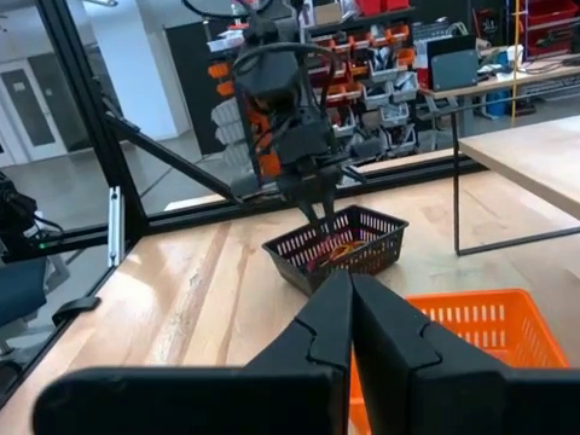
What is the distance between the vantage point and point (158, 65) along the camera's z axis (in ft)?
12.491

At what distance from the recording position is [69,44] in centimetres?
65.1

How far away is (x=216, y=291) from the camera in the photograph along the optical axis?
527 mm

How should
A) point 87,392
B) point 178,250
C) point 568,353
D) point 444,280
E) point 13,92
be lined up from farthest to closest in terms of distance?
point 13,92 → point 178,250 → point 444,280 → point 568,353 → point 87,392

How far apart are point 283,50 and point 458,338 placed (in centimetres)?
38.1

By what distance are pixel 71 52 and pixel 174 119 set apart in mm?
3474

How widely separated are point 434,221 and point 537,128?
20.8 centimetres

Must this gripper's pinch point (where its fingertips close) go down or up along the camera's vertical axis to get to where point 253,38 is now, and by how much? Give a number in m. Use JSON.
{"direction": "up", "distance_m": 0.205}

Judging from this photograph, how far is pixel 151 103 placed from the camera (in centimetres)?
392.8

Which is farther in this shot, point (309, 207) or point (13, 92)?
point (13, 92)

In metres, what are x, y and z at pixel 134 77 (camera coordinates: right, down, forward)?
(-1.498, -1.352, 3.849)

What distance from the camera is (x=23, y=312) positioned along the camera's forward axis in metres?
1.428

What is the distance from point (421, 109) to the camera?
2351mm

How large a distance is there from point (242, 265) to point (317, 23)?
189.0 centimetres

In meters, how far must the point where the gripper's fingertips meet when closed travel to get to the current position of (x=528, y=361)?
0.266

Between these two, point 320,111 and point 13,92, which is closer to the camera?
point 320,111

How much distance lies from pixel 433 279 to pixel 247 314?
0.730ft

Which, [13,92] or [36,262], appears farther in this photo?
[13,92]

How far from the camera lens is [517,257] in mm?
449

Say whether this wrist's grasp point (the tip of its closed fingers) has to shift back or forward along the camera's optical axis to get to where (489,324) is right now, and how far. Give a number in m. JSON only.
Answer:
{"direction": "forward", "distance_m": 0.215}

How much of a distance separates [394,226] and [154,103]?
12.816ft

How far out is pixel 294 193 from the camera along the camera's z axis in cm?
46.2

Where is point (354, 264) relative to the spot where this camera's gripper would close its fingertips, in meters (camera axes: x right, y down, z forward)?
(0.060, 0.036, 0.349)

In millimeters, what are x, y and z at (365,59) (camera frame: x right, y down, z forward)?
(419, -871, 2136)

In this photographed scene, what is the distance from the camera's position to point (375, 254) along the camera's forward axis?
47.0 cm

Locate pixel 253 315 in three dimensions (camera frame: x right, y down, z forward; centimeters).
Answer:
(-4.3, 11.5, 46.0)

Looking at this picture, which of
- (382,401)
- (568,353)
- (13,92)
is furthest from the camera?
(13,92)
